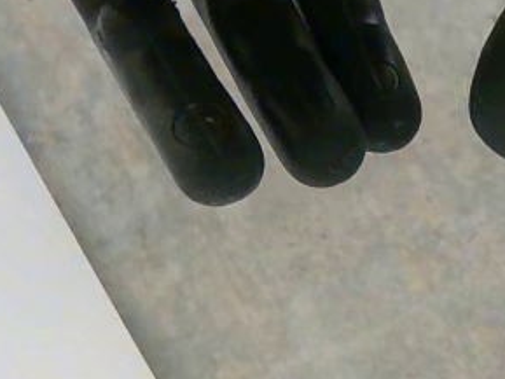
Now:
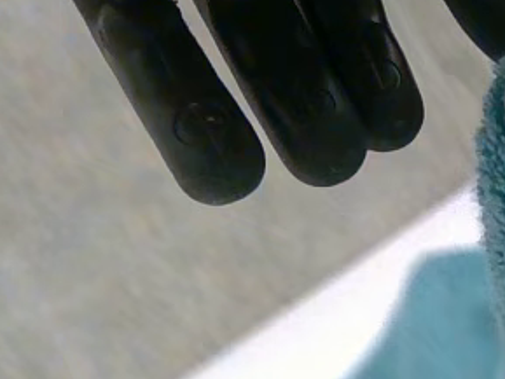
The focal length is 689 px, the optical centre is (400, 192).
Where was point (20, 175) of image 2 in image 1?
[317, 226]
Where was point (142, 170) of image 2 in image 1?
[424, 226]
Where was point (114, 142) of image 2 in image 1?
[401, 198]
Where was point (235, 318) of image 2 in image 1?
out of view
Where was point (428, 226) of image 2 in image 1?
out of view
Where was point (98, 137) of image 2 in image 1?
[387, 193]
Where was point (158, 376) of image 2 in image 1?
out of view
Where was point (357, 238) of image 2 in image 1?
out of view
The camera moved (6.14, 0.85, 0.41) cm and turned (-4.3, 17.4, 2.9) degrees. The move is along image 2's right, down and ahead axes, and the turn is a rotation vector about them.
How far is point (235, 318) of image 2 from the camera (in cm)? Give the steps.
In image 1: out of view, so can't triangulate
Depth ≈ 64.7 cm
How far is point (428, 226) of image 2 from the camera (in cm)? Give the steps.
In image 1: out of view, so can't triangulate
Depth ≈ 66.2 cm
